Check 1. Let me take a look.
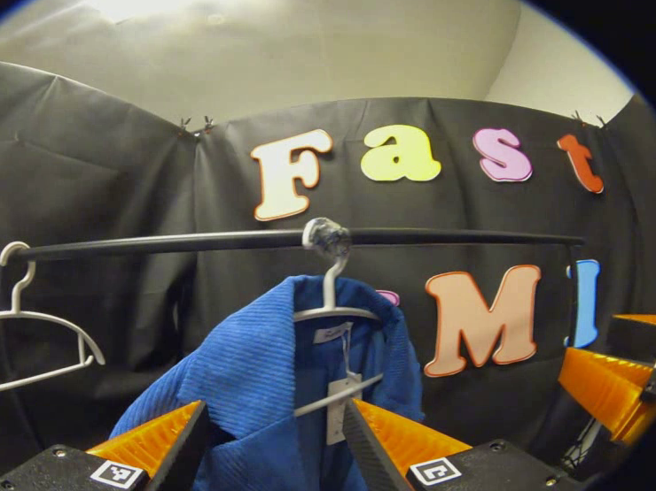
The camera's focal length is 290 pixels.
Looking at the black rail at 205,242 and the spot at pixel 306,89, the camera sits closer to the black rail at 205,242.
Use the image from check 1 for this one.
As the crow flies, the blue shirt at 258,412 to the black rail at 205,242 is 15.9cm.
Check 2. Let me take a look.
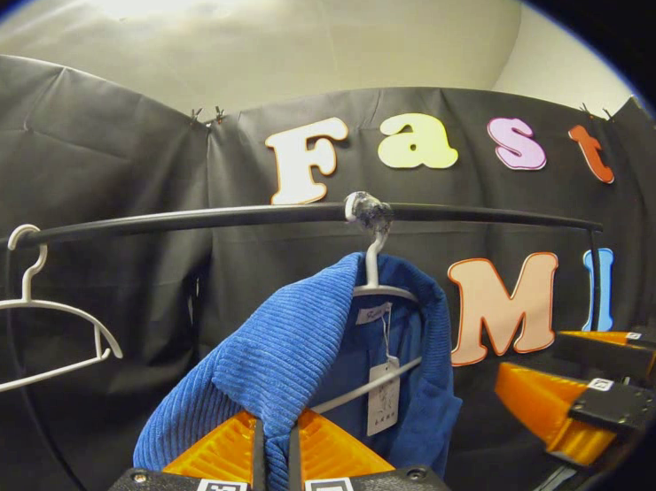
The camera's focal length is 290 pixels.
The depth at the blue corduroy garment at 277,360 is 12.1cm.
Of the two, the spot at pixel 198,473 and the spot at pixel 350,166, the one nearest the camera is the spot at pixel 198,473.
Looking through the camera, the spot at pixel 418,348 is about 26.4cm away.
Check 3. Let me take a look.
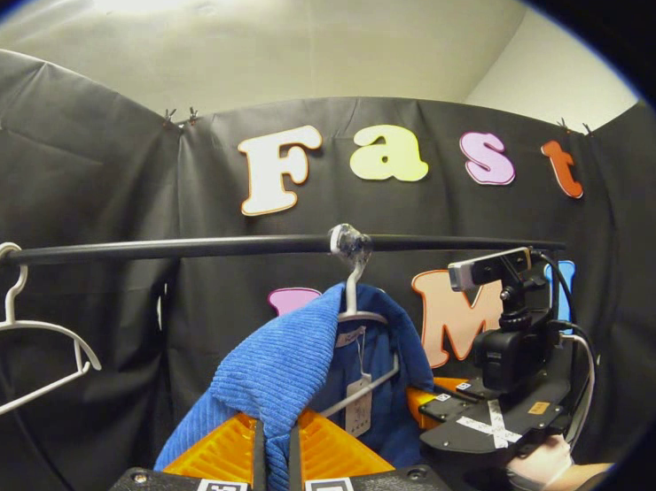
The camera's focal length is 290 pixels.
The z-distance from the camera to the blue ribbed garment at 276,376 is 13.3cm.
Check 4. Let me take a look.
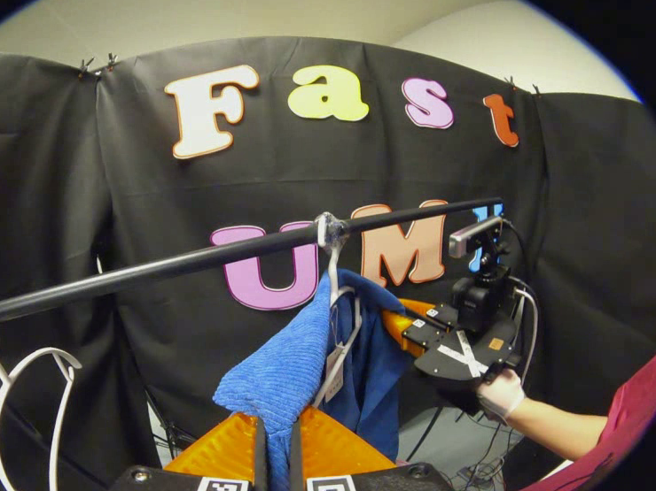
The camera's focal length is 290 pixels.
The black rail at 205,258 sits 20.4cm from the camera.
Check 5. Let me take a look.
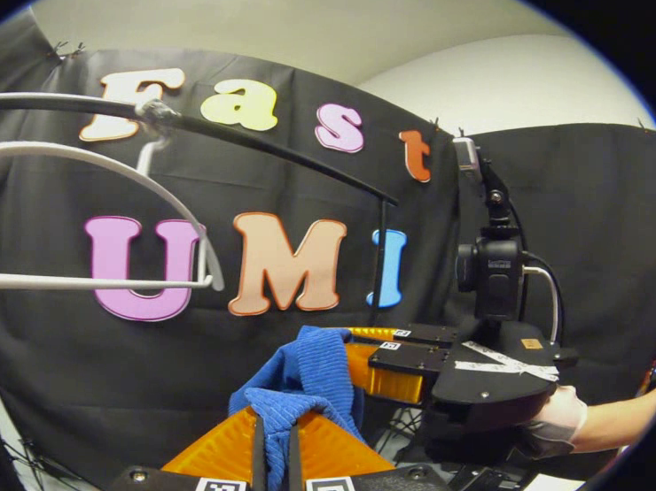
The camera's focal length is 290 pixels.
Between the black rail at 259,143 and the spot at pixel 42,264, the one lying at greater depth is the spot at pixel 42,264.
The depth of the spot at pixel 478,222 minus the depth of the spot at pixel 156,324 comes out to 40.2cm.
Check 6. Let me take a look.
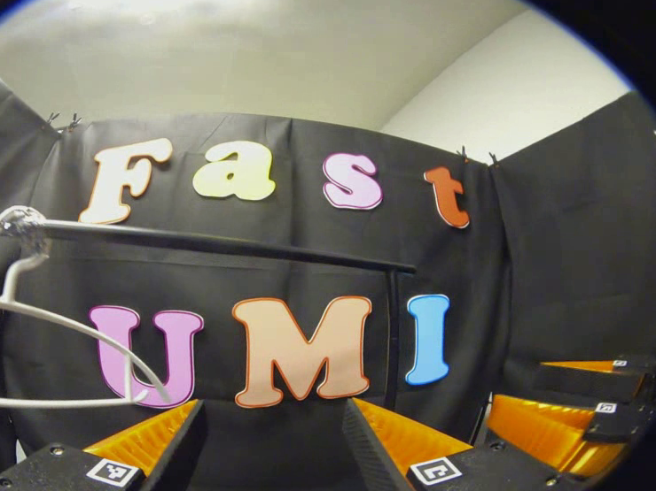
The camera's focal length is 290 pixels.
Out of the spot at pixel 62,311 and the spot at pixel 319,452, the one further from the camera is the spot at pixel 319,452.
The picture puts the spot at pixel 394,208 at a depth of 76.5cm.
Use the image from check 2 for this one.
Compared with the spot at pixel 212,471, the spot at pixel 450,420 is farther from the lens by 16.8cm.
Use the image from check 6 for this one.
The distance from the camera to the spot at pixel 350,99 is 162.7cm.
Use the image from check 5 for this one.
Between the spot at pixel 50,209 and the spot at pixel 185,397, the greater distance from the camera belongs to the spot at pixel 185,397.
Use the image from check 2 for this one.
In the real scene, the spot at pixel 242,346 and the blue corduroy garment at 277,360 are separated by 2.0cm, point to point.
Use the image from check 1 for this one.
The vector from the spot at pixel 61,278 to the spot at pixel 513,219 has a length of 117.6cm.
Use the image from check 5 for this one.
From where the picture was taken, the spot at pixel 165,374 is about 55.9cm away.
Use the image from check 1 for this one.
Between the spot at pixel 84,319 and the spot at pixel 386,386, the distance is 69.3cm.
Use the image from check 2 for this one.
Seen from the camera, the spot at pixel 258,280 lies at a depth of 75.0cm.
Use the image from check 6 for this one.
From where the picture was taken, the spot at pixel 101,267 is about 48.1cm away.
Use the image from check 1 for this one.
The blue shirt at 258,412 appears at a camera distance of 12.5cm.
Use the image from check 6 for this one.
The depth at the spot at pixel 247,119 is 70.6cm.
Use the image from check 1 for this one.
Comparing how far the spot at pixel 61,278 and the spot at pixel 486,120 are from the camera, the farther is the spot at pixel 486,120.
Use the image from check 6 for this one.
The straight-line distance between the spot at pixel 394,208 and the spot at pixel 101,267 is 75.5cm.
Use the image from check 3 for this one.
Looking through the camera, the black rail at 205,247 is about 21.4cm away.
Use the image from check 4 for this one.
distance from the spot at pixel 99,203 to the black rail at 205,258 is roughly 62.3cm
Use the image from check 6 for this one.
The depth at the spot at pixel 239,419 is 47.8cm.
